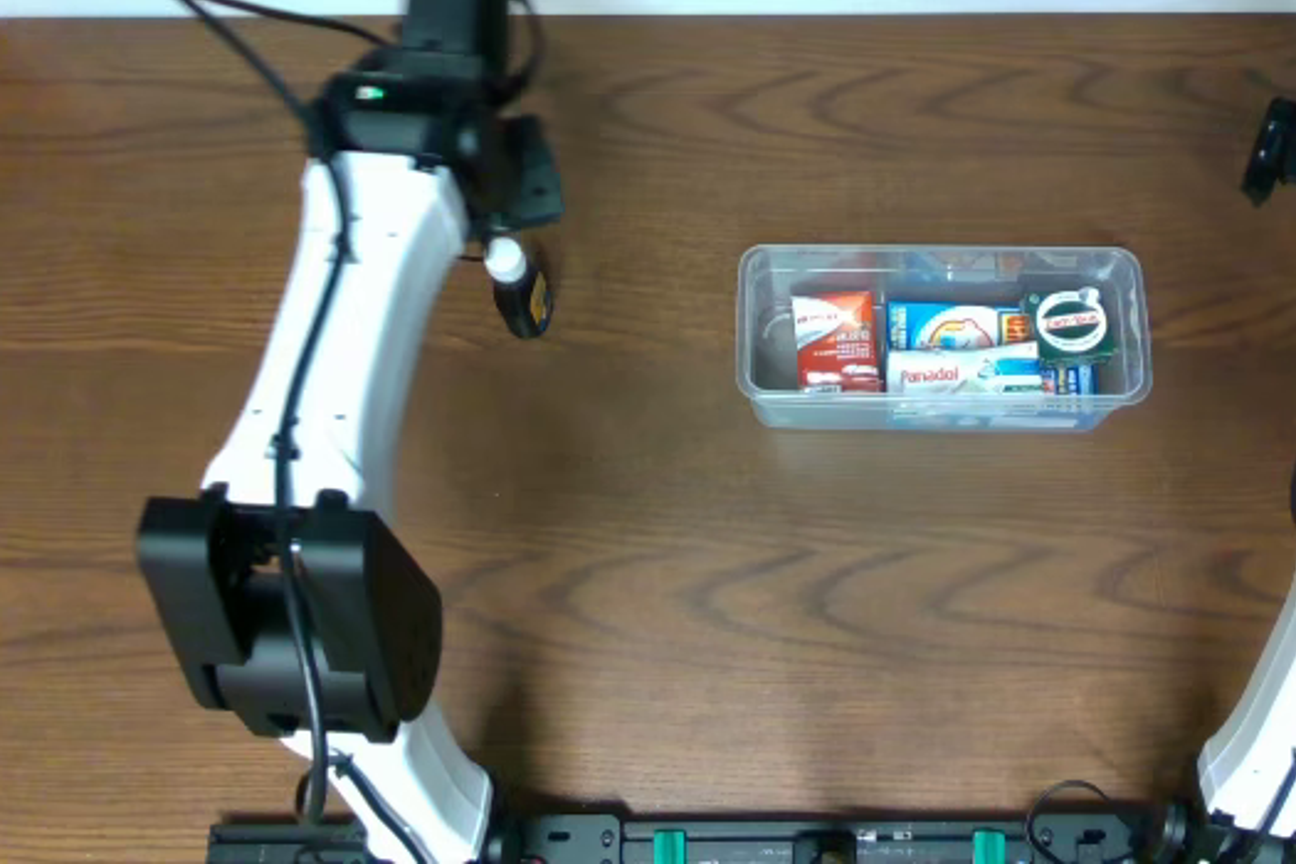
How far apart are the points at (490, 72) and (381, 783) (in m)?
0.382
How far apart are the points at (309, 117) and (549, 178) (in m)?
0.192
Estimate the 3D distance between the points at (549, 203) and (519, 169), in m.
0.029
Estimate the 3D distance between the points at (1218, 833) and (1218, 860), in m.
0.022
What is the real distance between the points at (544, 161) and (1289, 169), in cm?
49.1
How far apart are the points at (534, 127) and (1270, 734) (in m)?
0.576
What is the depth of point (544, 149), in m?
0.726
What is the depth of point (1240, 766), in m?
0.662
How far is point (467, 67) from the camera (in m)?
0.597
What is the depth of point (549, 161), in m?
0.726
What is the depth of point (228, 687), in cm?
48.3
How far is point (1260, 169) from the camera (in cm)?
77.8
